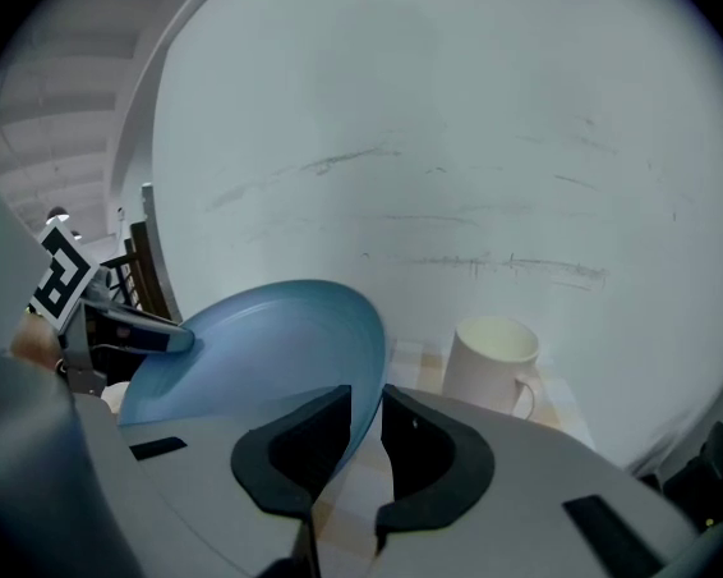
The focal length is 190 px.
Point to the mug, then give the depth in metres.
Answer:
[491, 359], 0.130 metres

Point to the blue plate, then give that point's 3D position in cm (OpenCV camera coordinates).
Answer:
(267, 347), at (-9.4, 5.8, 17.8)

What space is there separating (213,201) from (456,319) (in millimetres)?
600

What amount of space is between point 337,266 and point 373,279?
0.064 m

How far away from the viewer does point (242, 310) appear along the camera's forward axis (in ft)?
0.702

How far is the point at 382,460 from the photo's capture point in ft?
0.451

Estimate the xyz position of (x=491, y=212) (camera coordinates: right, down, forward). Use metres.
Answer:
(0.159, -0.094, 0.202)

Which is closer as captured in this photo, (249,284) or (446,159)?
(446,159)

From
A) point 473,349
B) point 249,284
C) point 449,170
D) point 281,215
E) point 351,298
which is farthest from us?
point 249,284

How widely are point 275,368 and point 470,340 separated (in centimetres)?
17.8

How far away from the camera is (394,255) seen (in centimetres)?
27.0

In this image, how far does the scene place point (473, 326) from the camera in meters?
0.175

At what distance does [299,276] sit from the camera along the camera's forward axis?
1.162ft

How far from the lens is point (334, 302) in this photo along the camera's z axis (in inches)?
7.66

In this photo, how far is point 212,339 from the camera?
182mm

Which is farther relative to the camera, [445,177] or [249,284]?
[249,284]

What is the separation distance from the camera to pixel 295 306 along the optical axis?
0.693ft

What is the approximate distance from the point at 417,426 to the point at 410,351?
0.223 m

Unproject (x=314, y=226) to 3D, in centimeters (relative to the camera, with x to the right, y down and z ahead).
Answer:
(-7.8, -10.3, 30.8)
